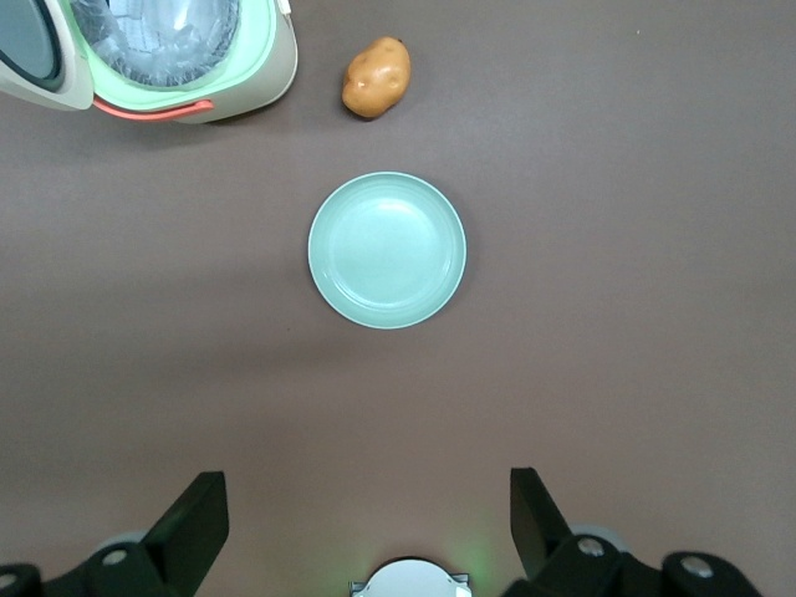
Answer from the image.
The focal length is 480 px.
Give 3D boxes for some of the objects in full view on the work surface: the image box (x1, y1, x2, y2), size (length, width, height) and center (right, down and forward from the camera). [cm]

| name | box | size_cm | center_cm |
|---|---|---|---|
| turquoise plate | [308, 172, 466, 330] | [19.7, 19.6, 1.6] | [-1.4, -6.1, 62.6] |

